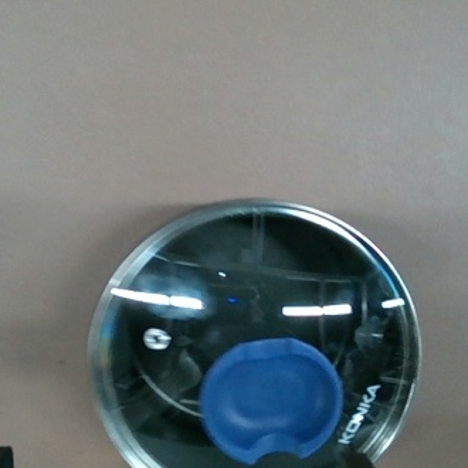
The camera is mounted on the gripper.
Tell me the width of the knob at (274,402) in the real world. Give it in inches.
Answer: Maybe 2.4 in.
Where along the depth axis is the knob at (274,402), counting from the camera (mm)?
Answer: 241 mm from the camera.
